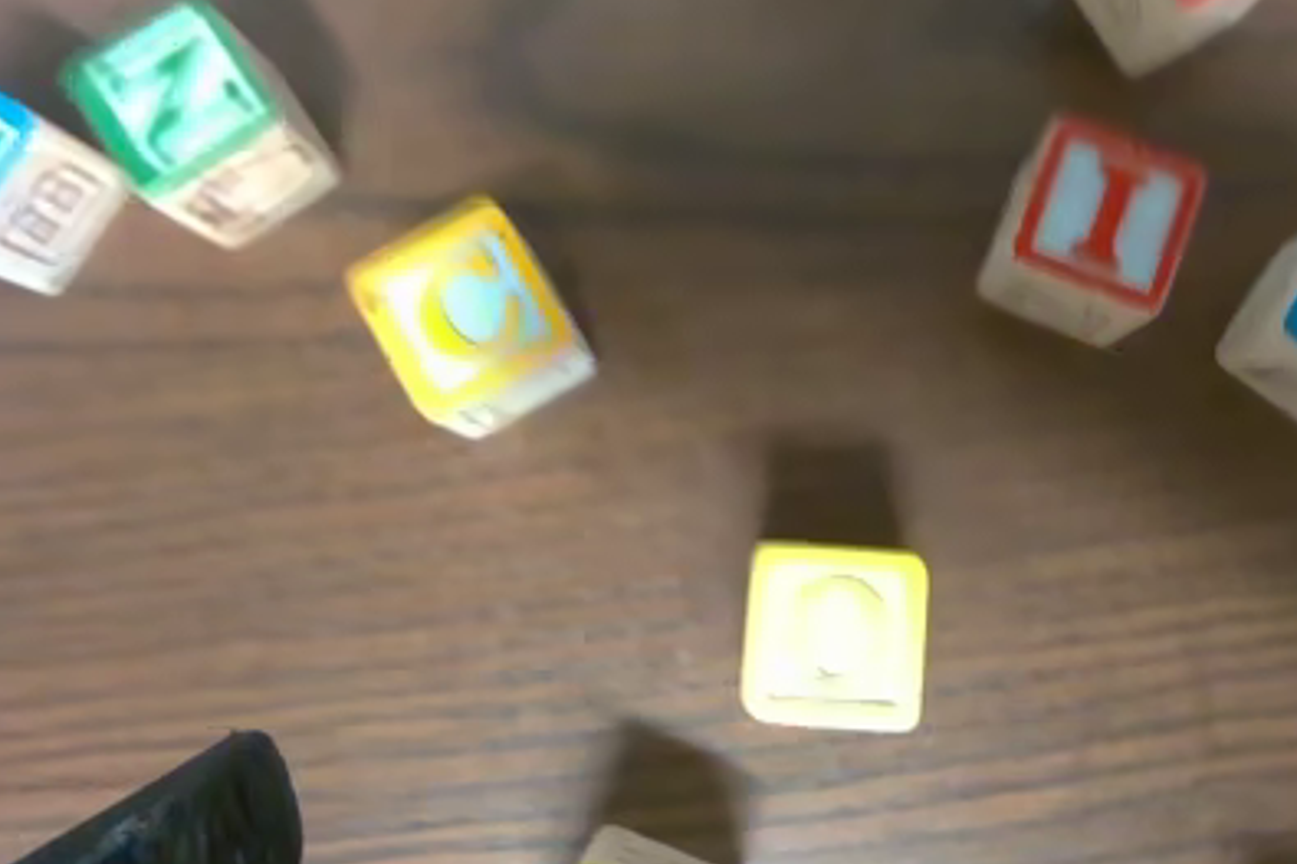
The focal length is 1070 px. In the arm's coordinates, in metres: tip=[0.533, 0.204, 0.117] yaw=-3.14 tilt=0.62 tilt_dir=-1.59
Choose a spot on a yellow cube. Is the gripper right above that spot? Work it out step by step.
Yellow cube: pixel (832, 645)
Going straight down, the gripper lands at: (791, 727)
Gap right in the image ≈ 0.007 m
Gap up in the image ≈ 0.014 m
Image right, in the arm's axes = (cos(yaw), sin(yaw)) = (cos(-3.14), sin(-3.14)) = (-1.000, -0.002)
Image up, in the arm's axes = (-sin(yaw), cos(yaw)) = (0.002, -1.000)
Move = gap right × image right + gap up × image up = 0.007 × (-1.000, -0.002) + 0.014 × (0.002, -1.000) = (-0.007, -0.014) m
New position = tip + move = (0.533, 0.204) + (-0.007, -0.014) = (0.526, 0.190) m
Length of the move = √((-0.007)² + (-0.014)²) = 0.016 m
Lined up (within 0.02 m)? 0.016 < 0.02, so yes
